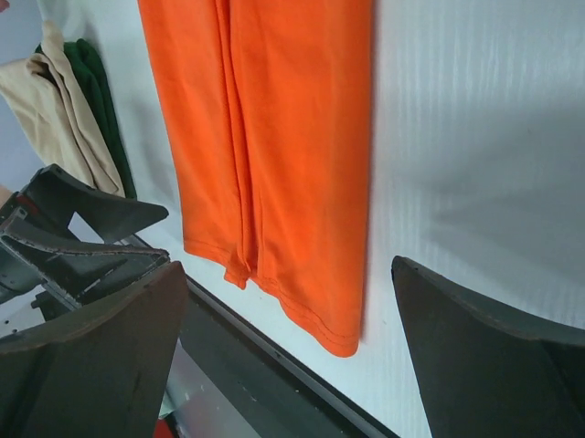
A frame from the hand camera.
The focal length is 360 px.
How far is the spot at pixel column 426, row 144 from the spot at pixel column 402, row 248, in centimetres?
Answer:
5.2 centimetres
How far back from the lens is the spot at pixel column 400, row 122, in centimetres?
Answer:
The spot at pixel column 400, row 122 sits about 15.3 centimetres away.
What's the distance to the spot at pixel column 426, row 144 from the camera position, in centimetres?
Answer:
Looks like 14.7 centimetres.
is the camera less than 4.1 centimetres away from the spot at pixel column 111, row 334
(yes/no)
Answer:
No.
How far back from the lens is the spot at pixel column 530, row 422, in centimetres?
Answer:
It's roughly 6.8 centimetres from the lens.
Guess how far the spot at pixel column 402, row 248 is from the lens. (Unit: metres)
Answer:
I'd estimate 0.173 metres.
